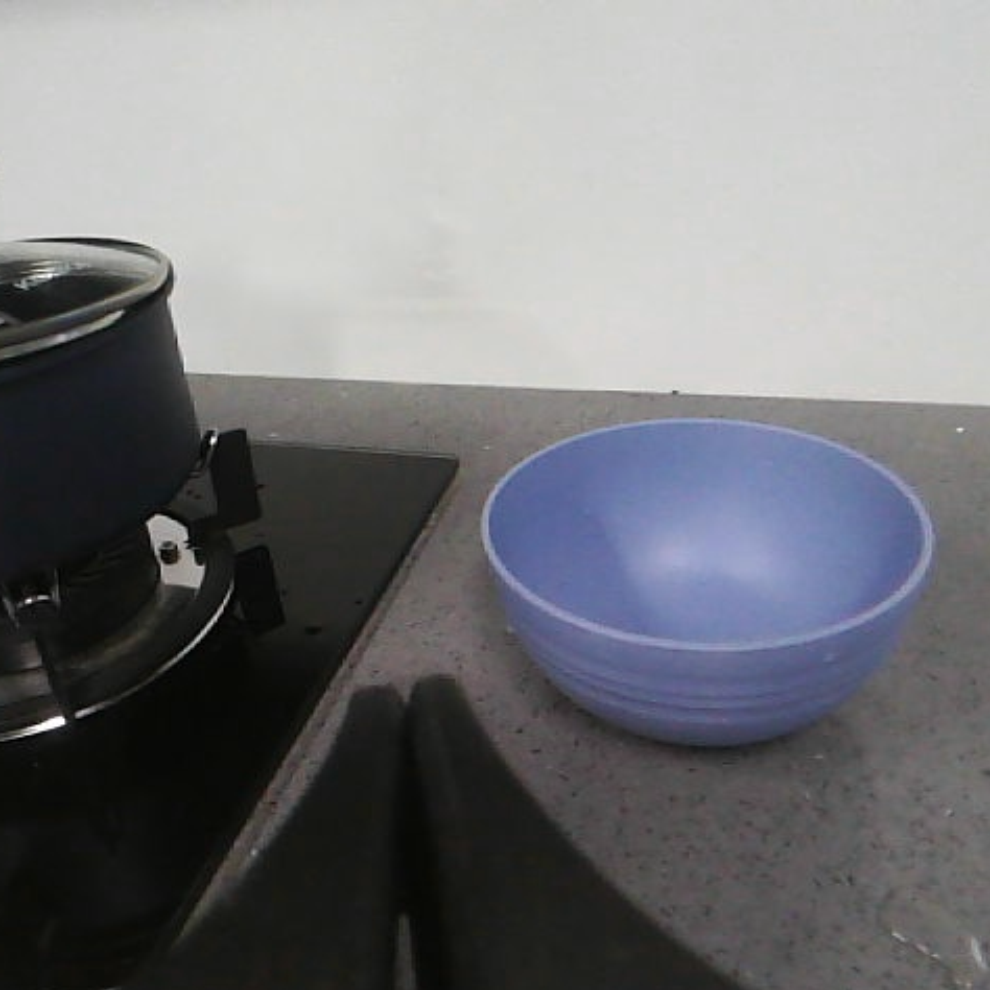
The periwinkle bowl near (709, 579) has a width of 12.7 cm.
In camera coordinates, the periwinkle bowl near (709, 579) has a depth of 41.6 cm.
